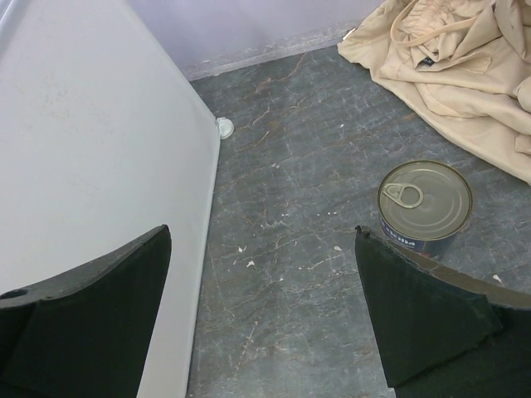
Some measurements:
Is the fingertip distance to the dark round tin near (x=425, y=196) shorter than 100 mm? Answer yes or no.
no
